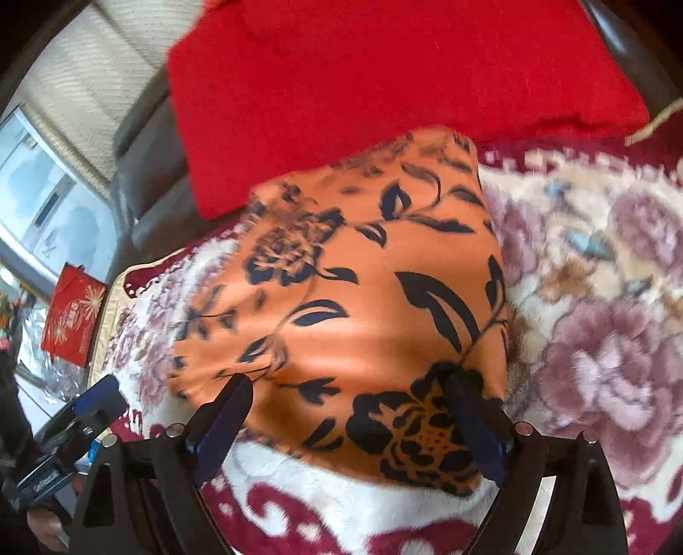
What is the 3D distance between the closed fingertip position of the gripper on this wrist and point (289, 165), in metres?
0.302

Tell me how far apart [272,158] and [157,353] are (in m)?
0.337

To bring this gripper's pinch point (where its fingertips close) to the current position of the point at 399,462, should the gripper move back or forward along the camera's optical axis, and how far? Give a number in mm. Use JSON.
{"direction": "back", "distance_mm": 33}

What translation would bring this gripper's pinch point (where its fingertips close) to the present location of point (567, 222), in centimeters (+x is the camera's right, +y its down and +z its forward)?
(16.0, -8.9, 0.8)

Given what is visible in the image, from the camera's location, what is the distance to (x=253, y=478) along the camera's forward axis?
136 mm

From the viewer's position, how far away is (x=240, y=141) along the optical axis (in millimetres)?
326

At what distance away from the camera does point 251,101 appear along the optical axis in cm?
29.4

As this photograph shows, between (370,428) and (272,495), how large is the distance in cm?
9.1

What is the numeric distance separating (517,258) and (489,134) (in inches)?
7.64

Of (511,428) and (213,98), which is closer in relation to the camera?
(511,428)

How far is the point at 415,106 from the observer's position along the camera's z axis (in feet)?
0.810

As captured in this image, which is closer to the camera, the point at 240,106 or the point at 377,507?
the point at 377,507

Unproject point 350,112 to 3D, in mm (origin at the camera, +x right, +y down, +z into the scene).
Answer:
(4, -228, 274)

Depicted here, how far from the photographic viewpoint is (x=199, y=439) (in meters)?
0.065

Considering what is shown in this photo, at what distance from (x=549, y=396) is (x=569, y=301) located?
5.4 cm

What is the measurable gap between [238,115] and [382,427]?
0.428 m

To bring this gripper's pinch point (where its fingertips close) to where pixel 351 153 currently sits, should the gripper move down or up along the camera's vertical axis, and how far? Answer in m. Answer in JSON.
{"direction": "up", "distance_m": 0.213}

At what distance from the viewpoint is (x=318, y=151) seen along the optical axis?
30.9 cm

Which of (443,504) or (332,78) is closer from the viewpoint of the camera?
(443,504)

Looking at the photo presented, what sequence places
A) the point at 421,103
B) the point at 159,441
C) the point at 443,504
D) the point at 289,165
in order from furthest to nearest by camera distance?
the point at 289,165, the point at 421,103, the point at 443,504, the point at 159,441

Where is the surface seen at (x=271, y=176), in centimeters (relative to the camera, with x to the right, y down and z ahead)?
(-10.8, -16.8, 34.0)

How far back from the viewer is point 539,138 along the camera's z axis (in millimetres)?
203

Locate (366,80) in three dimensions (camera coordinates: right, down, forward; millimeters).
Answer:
(25, -265, 247)

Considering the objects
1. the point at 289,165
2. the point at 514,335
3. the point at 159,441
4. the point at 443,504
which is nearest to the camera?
the point at 159,441

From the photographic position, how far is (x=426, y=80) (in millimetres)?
225

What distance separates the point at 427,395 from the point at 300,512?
105 millimetres

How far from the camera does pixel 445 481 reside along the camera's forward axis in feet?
0.287
